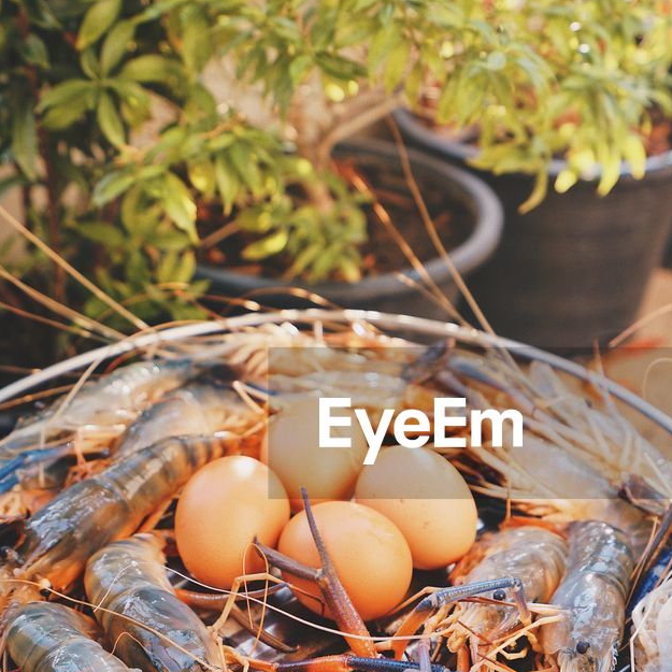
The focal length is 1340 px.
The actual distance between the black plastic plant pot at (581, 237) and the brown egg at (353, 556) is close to 61.1 cm.
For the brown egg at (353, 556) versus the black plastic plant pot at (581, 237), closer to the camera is the brown egg.
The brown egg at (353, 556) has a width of 4.9 cm.
